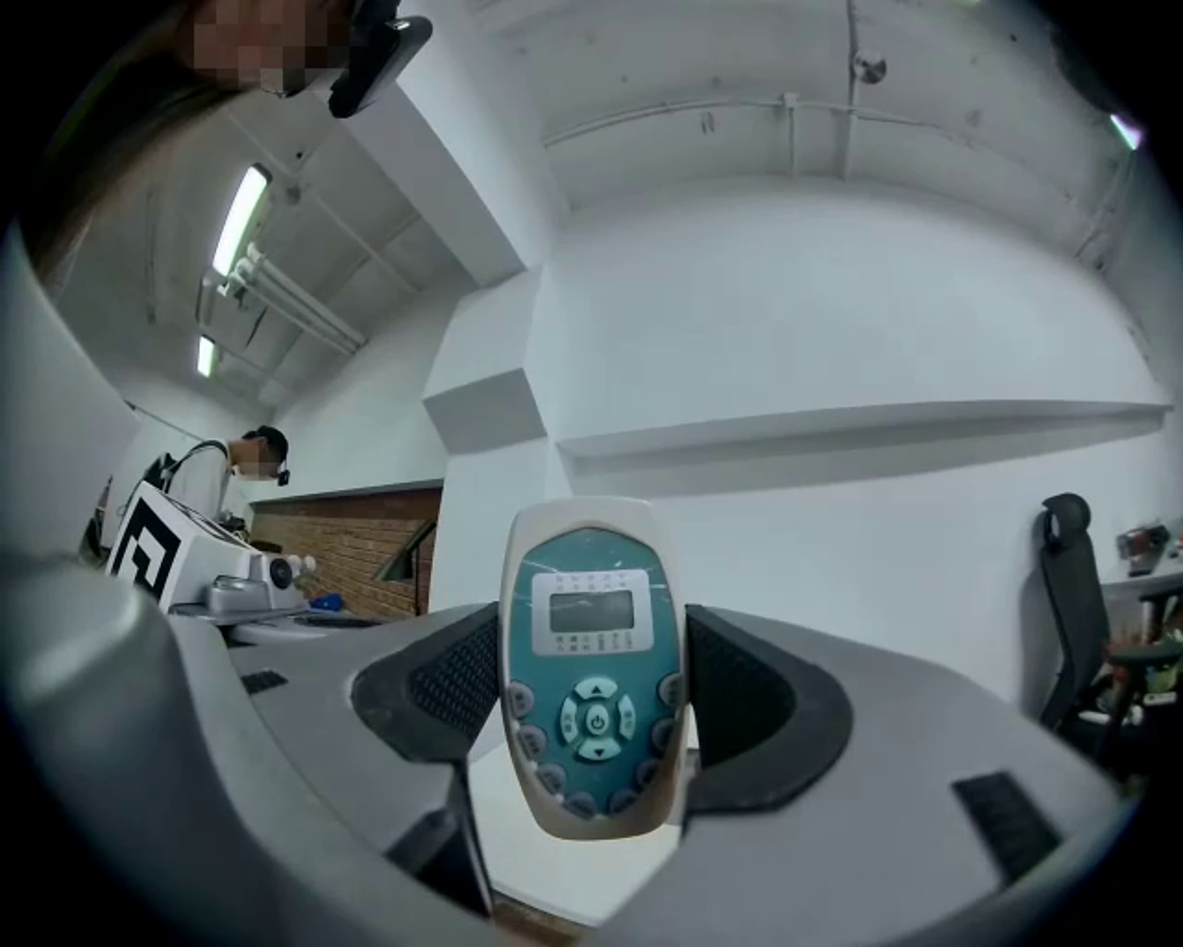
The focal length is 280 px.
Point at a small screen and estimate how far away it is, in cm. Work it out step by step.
Pixel: (592, 611)
Edges: (550, 614), (632, 609)
Size in pixels = sqrt((632 - 550)**2 + (614 - 609)**2) = 82 px
Actual size ~ 2.4 cm
Depth = focal length * actual size / size in pixels = 280 * 2.4 / 82 = 8.2 cm
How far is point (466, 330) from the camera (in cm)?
87.6
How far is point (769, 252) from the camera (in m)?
0.803
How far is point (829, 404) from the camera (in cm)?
57.9
